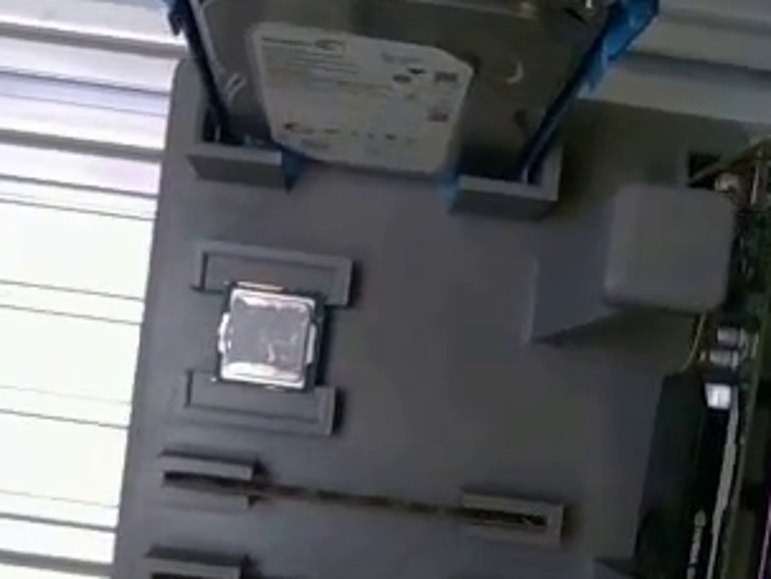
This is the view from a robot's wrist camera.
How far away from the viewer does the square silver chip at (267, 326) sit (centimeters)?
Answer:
35.9
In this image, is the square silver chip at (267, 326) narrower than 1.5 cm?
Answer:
No.
